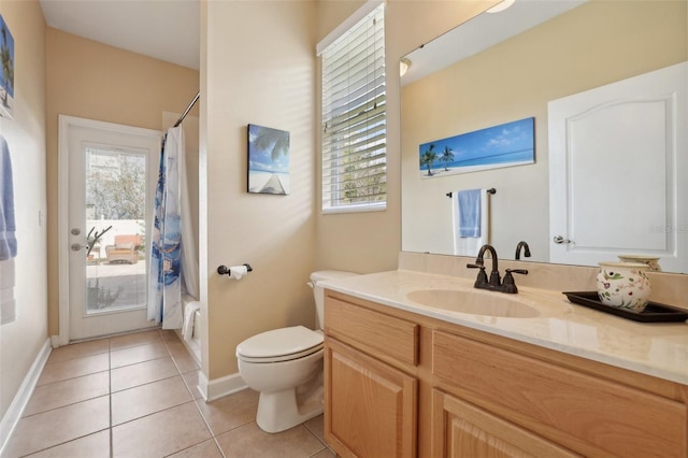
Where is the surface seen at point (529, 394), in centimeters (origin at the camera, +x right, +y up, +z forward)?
(44, -39, 71)

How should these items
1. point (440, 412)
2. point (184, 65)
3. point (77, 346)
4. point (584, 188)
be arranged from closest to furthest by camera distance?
point (440, 412) → point (584, 188) → point (77, 346) → point (184, 65)

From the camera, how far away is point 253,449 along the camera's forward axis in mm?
1438

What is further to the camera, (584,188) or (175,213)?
(175,213)

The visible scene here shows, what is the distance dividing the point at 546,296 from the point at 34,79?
11.3 feet

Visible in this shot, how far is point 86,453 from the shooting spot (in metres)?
1.41

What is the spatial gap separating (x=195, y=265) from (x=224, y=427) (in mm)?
1468

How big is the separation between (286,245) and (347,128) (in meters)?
0.94

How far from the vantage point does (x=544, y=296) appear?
3.54 ft

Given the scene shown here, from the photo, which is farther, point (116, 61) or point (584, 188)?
point (116, 61)

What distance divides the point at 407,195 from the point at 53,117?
3.14 m

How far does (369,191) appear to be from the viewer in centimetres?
190

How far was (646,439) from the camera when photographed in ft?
1.85

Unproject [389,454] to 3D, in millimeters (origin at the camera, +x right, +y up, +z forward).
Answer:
(161, -793, 1047)

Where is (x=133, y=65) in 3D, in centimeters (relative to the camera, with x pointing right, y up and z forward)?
(-209, 163, 296)

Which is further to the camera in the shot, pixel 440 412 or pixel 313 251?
pixel 313 251

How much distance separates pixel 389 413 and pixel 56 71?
3732mm

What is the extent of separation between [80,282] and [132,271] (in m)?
0.40

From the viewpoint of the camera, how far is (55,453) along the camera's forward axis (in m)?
1.41

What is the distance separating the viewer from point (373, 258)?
185cm

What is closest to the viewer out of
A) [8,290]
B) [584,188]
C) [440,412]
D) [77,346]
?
[440,412]

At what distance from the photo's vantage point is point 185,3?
234 centimetres

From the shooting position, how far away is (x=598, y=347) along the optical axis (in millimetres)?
627
